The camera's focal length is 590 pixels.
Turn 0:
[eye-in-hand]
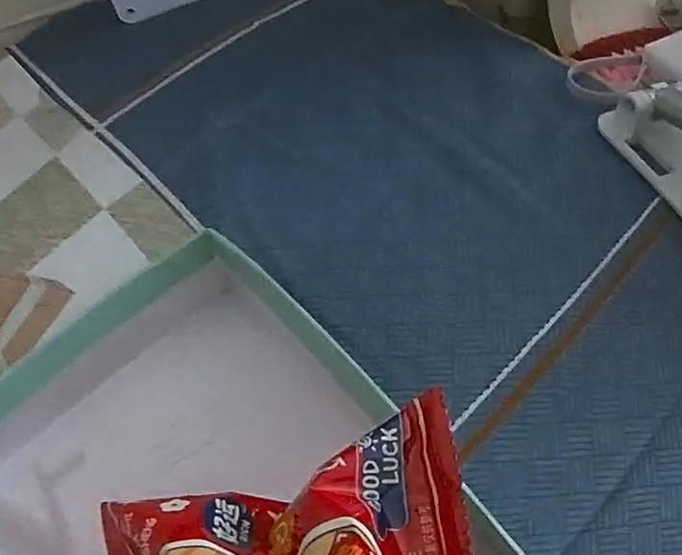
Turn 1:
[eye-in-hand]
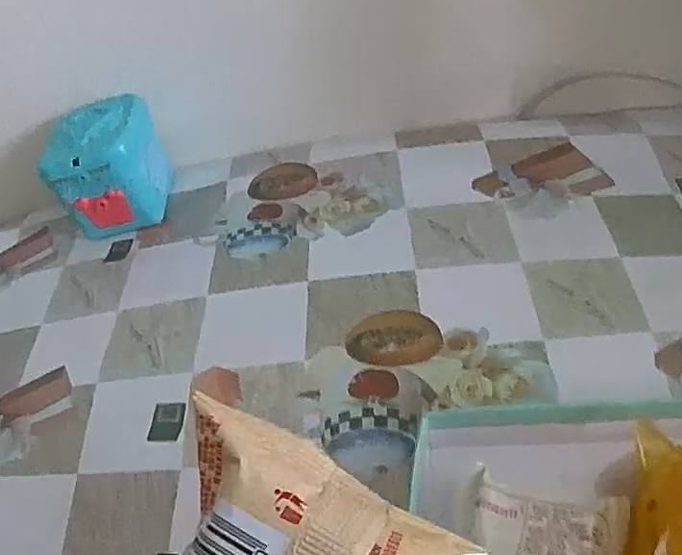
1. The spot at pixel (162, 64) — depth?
16.8 inches
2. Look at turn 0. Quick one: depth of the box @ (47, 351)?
6.5 inches
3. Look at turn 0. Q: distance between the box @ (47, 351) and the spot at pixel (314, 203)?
4.4 inches
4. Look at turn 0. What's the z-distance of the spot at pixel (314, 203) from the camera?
8.8 inches
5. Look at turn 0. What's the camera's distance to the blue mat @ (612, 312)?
7.3 inches
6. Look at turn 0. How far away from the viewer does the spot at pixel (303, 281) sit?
8.0 inches
